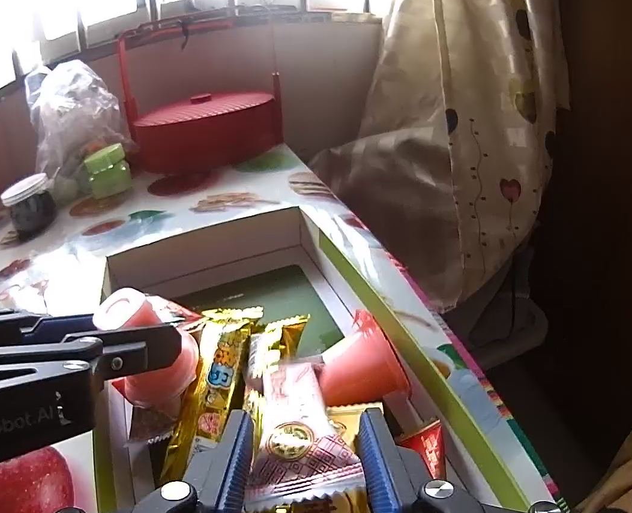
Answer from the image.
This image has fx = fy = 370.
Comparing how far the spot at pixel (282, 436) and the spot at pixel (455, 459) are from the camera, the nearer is the spot at pixel (282, 436).
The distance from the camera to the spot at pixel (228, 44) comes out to 59cm.
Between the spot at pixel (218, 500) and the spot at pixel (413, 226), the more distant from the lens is the spot at pixel (413, 226).
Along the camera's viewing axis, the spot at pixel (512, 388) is 82cm out.
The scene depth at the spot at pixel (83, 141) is 44cm.
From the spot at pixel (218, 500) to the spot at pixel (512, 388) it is 96cm.
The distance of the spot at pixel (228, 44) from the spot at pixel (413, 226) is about 47cm.
